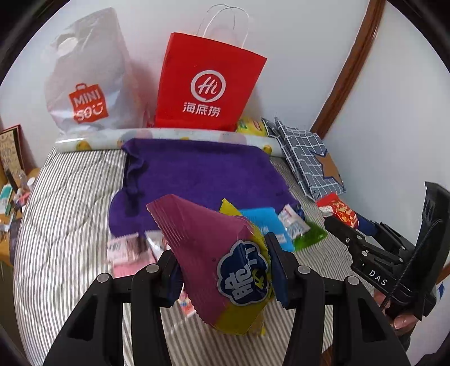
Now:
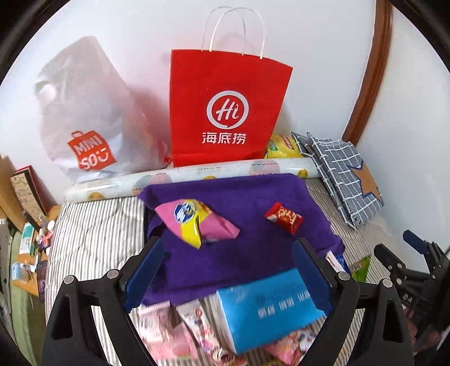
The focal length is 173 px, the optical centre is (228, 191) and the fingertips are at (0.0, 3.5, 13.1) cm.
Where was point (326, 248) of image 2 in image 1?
[285, 204]
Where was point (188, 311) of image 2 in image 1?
[155, 237]
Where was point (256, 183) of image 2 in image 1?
[225, 149]
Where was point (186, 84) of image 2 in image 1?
[178, 60]
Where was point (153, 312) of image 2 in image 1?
[122, 240]
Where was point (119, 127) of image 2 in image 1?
[119, 85]
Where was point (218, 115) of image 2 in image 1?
[200, 89]
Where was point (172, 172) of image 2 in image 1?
[154, 130]
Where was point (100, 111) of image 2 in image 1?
[107, 68]
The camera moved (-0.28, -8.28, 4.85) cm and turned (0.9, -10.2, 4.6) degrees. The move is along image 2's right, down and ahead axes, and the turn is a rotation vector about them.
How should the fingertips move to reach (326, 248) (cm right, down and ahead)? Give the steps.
In image 1: (285, 204)
Lens distortion: too large to triangulate
Depth ~ 26.6 cm
Right of the camera ~ 17.9 cm
Down from the camera ~ 10.2 cm
From the fingertips = (right, down, depth) - fingertips = (17.9, 10.2, 26.6) - (0.0, 3.5, 13.1) = (17.9, 6.7, 13.5) cm
Between the fingers? no
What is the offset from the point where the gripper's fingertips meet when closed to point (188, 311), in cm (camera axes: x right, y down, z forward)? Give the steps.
In image 1: (155, 237)
Lens distortion: too large to triangulate
Depth ~ 17.9 cm
Right of the camera ~ -5.1 cm
Down from the camera ~ 15.3 cm
From the fingertips = (right, down, depth) - fingertips = (-5.1, 15.3, 17.9) - (0.0, 3.5, 13.1) = (-5.1, 11.8, 4.8) cm
Between the fingers? no
